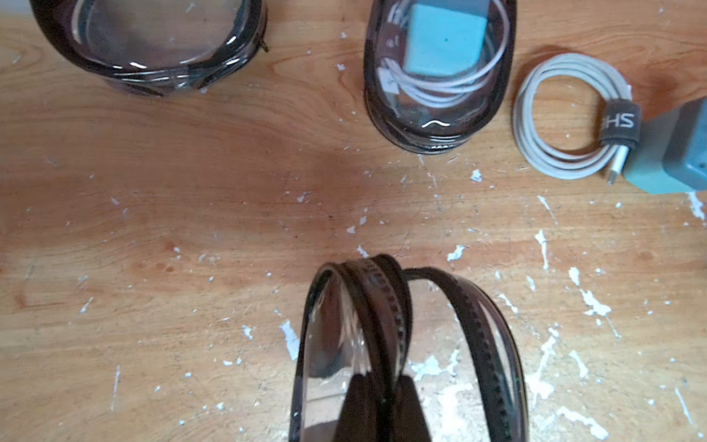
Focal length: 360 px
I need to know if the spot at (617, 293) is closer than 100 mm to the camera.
no
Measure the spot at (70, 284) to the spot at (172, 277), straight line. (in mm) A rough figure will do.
51 mm
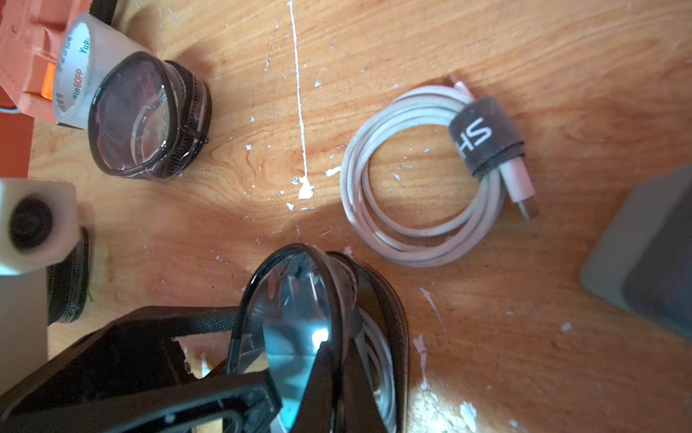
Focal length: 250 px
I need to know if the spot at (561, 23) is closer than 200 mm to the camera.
yes
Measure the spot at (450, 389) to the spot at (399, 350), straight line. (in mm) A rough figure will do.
25 mm
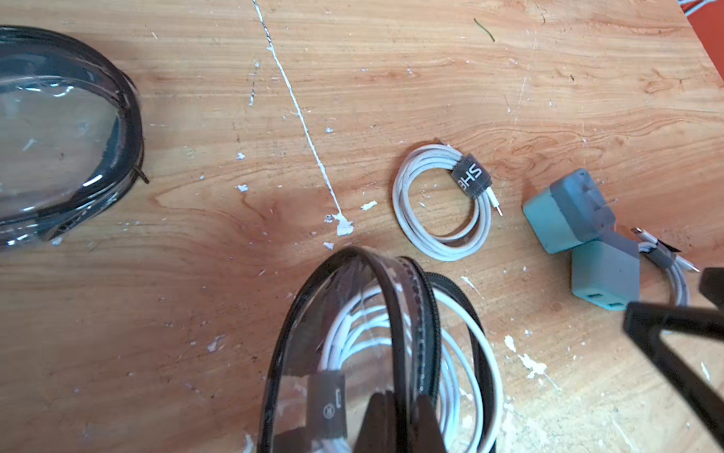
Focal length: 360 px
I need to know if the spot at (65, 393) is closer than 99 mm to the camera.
no
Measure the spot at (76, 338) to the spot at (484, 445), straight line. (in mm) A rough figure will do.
171 mm
